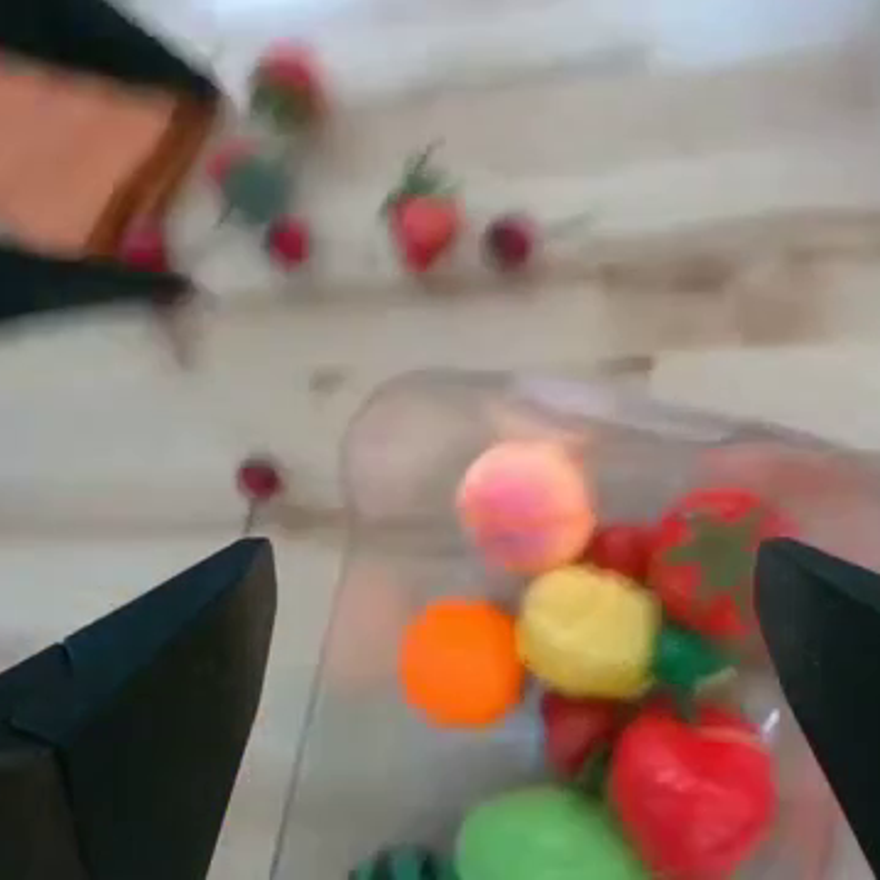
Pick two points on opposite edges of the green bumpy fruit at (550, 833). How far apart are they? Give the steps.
Physical size ≈ 6.0 cm
Edge pixels: (459, 833), (618, 833)
Size in the image = 618 − 459 = 159 px
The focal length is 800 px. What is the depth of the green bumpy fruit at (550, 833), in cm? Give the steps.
Distance from the camera = focal length × physical size / size in the image = 800 × 6.0 / 159 = 30.2 cm
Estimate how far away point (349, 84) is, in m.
0.407
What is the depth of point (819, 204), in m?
0.335
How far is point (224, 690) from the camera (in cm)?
8.5
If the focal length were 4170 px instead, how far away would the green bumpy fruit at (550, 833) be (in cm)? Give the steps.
Distance from the camera = focal length × physical size / size in the image = 4170 × 6.0 / 159 = 157.4 cm
